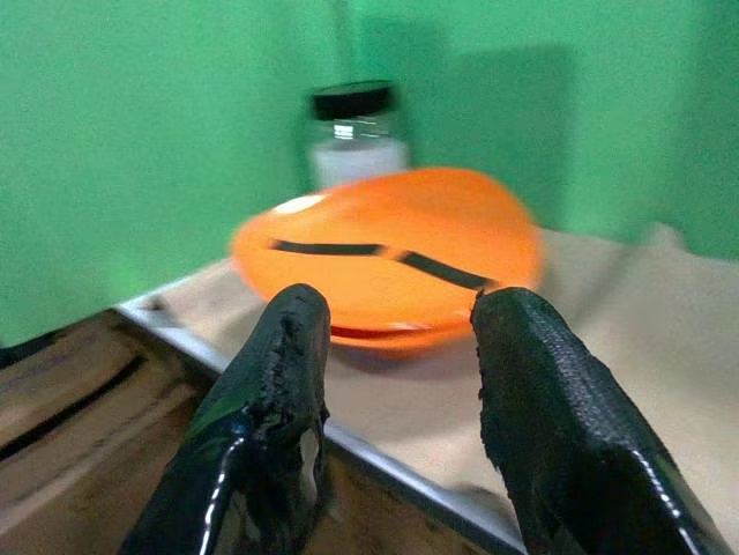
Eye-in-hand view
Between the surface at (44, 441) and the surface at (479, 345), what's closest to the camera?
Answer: the surface at (479, 345)
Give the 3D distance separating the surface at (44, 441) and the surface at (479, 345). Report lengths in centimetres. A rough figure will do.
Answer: 66 centimetres
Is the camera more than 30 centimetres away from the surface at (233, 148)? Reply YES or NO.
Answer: YES
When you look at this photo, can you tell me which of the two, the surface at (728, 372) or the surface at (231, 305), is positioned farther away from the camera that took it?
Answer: the surface at (231, 305)
